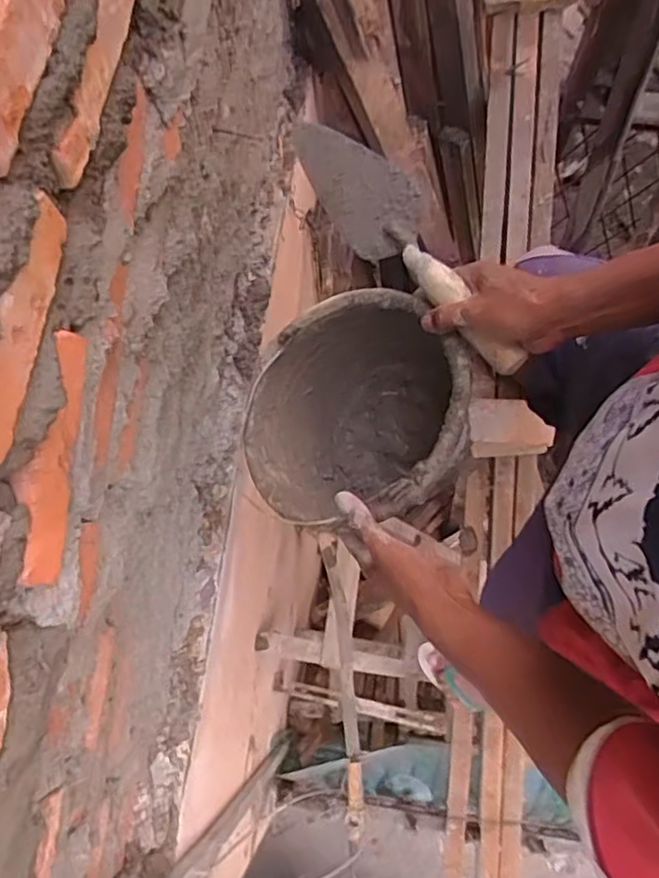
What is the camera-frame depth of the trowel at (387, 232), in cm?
62.2
